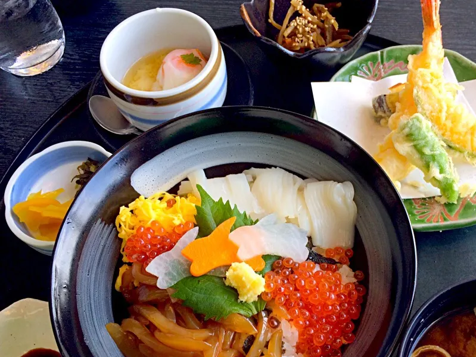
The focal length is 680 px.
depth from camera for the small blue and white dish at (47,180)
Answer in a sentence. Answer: The image puts the small blue and white dish at (47,180) at a depth of 0.496 m.
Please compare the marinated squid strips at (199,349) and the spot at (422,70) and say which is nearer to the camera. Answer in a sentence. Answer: Between the spot at (422,70) and the marinated squid strips at (199,349), the nearer to the camera turns out to be the marinated squid strips at (199,349).
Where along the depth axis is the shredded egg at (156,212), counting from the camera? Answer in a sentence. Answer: The scene depth at the shredded egg at (156,212) is 0.433 m.
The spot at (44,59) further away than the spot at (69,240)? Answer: yes
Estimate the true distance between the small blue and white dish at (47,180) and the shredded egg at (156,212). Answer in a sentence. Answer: The segment joining the small blue and white dish at (47,180) and the shredded egg at (156,212) has a length of 0.114 m.
